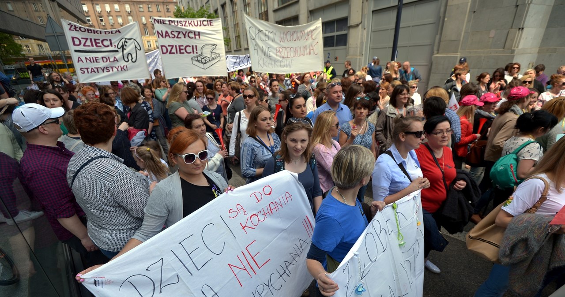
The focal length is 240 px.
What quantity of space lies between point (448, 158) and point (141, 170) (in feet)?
11.7

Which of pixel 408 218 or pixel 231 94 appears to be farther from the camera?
pixel 231 94

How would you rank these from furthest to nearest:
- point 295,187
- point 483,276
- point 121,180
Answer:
1. point 483,276
2. point 295,187
3. point 121,180

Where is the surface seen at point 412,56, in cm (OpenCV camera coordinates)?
(618, -438, 1156)

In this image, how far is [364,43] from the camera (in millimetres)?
13938

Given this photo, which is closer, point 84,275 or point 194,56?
point 84,275

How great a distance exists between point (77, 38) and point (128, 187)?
4.87m

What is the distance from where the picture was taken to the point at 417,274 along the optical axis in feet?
6.81

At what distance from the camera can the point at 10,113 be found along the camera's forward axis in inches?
139

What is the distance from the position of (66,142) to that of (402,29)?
13.4m

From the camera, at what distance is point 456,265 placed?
2914 millimetres

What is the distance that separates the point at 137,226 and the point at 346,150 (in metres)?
1.68

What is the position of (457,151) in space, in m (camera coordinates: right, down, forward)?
(2.95, 0.06, 4.11)

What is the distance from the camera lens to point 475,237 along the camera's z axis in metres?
2.07

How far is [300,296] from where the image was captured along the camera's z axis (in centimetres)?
237

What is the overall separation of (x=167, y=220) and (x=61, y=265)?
1.43 metres

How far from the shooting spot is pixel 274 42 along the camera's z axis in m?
6.07

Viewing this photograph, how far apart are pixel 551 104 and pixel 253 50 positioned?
547 centimetres

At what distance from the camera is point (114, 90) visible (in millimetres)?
7809

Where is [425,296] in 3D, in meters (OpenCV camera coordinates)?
(1.50, 1.57, 2.56)

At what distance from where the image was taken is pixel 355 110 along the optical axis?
3566 millimetres

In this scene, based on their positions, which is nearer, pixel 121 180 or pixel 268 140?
pixel 121 180

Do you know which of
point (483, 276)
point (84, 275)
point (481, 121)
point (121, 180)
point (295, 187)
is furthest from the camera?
point (481, 121)
